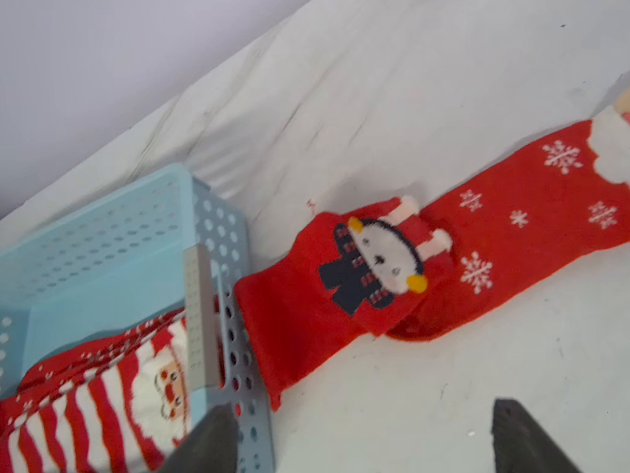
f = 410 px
- range to the red snowflake sock at x=584, y=190 from gripper tips: 22.5 centimetres
- TCP lateral offset to the blue basket at x=97, y=271: 25.5 centimetres to the left
